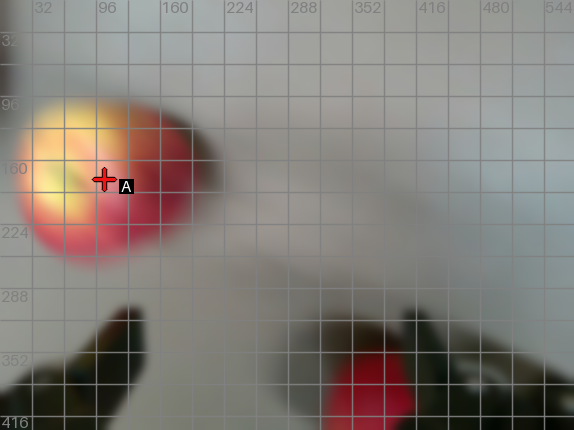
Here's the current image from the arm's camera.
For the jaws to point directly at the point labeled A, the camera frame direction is up.
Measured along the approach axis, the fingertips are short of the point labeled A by 2.3 centimetres.
